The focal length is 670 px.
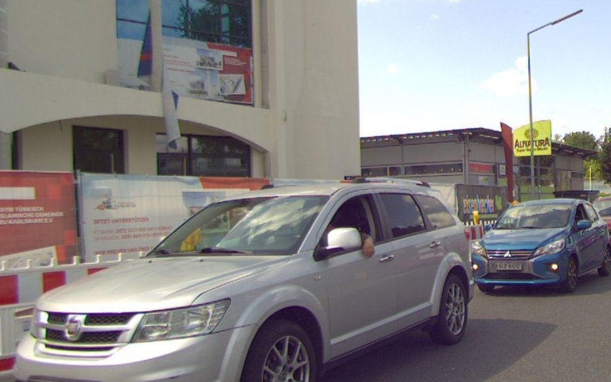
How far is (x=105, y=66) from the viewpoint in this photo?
19.9 meters

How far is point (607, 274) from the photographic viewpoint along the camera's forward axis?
1110cm

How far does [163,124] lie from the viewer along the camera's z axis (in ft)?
62.5

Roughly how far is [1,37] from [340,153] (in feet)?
40.4

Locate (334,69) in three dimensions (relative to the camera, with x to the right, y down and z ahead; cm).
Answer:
(118, -457, 2630)

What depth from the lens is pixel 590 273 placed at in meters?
11.5

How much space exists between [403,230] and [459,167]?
28.5 metres

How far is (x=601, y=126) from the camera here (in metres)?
47.4

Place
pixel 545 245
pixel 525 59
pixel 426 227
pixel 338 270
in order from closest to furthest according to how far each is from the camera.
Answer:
pixel 338 270 → pixel 426 227 → pixel 545 245 → pixel 525 59

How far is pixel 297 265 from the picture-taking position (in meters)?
4.81

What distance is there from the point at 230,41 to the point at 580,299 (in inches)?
645

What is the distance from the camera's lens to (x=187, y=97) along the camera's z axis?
1992 cm

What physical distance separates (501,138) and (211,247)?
99.8ft

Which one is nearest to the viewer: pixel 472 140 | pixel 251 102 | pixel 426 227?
pixel 426 227

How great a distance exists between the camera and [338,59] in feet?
87.2

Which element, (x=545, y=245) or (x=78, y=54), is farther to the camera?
(x=78, y=54)

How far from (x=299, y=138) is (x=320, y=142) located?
758 millimetres

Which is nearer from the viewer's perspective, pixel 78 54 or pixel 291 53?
pixel 78 54

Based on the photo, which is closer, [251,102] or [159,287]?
[159,287]

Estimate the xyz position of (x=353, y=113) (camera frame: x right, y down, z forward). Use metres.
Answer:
(2.02, -3.04, 27.25)

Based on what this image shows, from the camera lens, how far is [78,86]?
17.3 metres

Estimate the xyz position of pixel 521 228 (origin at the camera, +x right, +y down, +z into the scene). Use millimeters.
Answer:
(3409, 583, 10157)

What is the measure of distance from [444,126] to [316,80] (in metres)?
10.9
